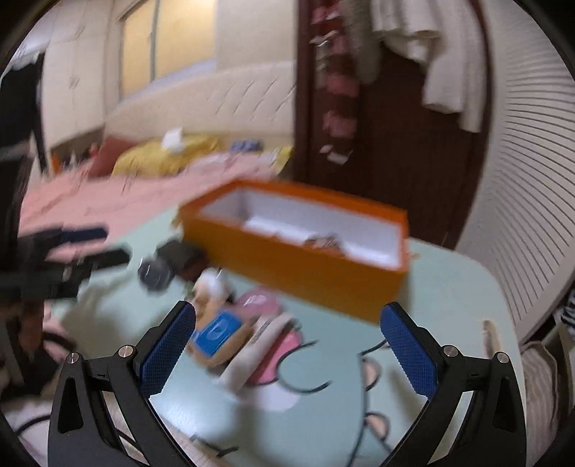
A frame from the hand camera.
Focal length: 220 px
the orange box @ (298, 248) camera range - 0.181 m
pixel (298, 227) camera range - 0.317 m
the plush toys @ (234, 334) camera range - 0.145 m
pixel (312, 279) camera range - 0.192 m
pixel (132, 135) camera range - 1.251 m
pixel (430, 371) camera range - 0.056 m
